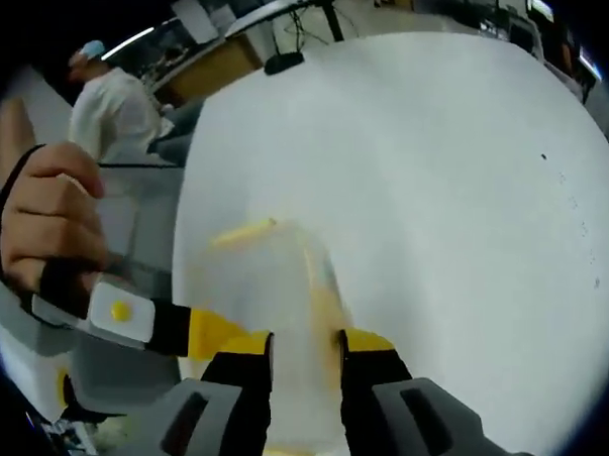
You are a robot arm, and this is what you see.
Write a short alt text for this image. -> A gripper with yellow and black fingers reaches over a white table with a blurry, pale, yellow-edged object on it.
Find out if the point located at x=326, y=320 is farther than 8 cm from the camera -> yes
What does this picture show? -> It shows a wrist-camera view of a gripper over a white table with a blurry, see-through-looking object with yellow edges, a hand at the left and a person in a white top in the background.
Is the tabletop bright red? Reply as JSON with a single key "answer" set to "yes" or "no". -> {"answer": "no"}
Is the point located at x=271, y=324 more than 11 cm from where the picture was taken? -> yes
